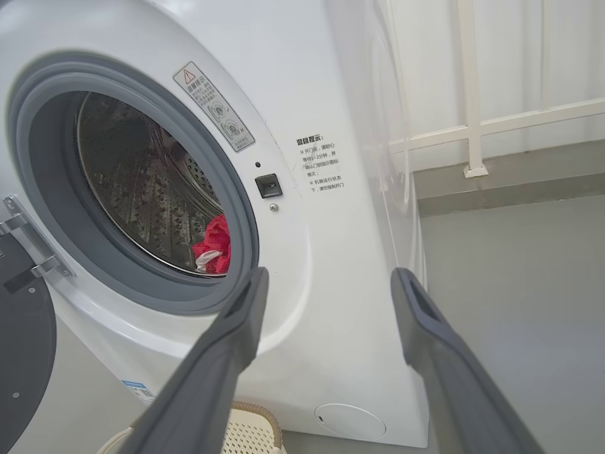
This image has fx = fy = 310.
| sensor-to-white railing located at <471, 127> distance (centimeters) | 83.9 |
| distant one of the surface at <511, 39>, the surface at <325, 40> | surface at <511, 39> |
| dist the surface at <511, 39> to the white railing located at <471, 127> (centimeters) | 22.9 |
